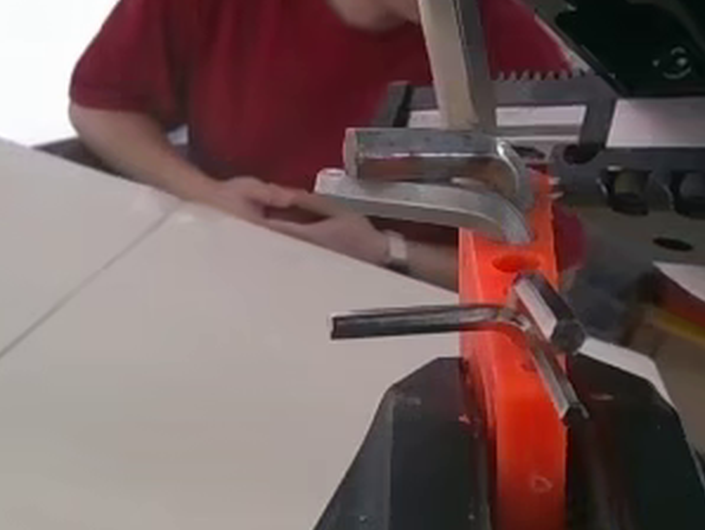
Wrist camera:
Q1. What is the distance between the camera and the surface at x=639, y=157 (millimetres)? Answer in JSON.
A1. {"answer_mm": 109}

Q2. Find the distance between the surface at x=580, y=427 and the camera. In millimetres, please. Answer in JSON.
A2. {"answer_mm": 76}

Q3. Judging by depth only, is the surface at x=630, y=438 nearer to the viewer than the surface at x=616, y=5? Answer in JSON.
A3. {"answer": true}

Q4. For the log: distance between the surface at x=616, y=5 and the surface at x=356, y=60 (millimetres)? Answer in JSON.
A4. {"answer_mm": 829}

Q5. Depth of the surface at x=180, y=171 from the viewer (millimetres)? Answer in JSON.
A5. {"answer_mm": 982}

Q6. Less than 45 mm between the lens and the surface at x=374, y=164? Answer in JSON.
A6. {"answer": false}

